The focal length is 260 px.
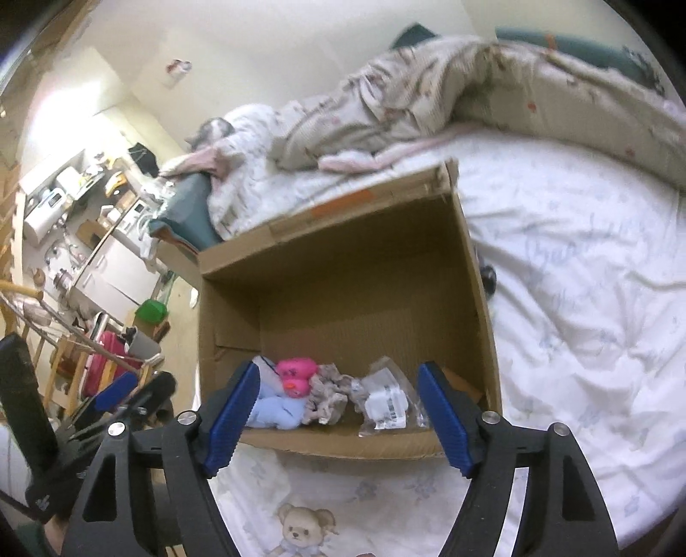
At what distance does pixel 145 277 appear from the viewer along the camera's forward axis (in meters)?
2.241

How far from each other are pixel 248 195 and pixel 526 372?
0.872 metres

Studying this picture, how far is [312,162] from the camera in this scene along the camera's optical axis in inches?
28.26

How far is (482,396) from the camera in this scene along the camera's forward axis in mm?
210

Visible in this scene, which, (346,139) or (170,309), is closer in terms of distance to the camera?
(346,139)

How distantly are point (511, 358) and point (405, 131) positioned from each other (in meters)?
0.576

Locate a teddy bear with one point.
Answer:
[302, 531]

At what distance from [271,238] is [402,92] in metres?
0.527

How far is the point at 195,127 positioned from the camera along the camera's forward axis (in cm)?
130.2

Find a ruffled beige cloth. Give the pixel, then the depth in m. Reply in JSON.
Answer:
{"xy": [327, 396], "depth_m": 0.250}

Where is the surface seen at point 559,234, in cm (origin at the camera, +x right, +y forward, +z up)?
(28.0, 24.5, 8.0)

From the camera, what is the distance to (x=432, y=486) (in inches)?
7.49

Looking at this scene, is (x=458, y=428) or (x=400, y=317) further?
(x=400, y=317)

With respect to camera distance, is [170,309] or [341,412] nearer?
[341,412]

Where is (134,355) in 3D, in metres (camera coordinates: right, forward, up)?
(-1.434, 1.389, -0.405)

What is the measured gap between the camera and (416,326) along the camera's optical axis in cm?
26.6

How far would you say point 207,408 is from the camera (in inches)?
3.20

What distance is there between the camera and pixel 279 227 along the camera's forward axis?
17.02 inches

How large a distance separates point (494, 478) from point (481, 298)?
124mm

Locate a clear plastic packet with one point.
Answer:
(385, 402)
